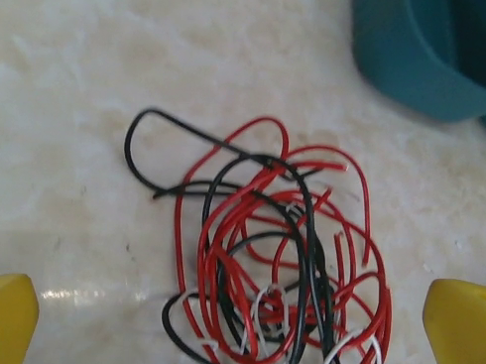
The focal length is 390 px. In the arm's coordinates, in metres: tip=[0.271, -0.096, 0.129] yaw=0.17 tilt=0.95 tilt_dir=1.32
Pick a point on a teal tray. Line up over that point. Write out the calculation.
Teal tray: at (439, 32)
Going straight down, the gripper lands at: (109, 302)
Offset right in the picture: about 0.308 m
Offset up in the picture: about 0.272 m
Picture right, in the arm's axes = (cos(yaw), sin(yaw)) = (cos(0.17), sin(0.17)) = (0.986, 0.169)
Picture up, in the arm's axes = (-sin(yaw), cos(yaw)) = (-0.169, 0.986)
Move = offset right * picture right + offset up * picture up = 0.308 * (0.986, 0.169) + 0.272 * (-0.169, 0.986) = (0.258, 0.320) m
New position = tip + move = (0.271, -0.096) + (0.258, 0.320) = (0.529, 0.224) m
Distance to move = sqrt(0.258^2 + 0.320^2) = 0.411 m
Lined up to begin with (within 0.02 m)? 0.411 >= 0.02, so no
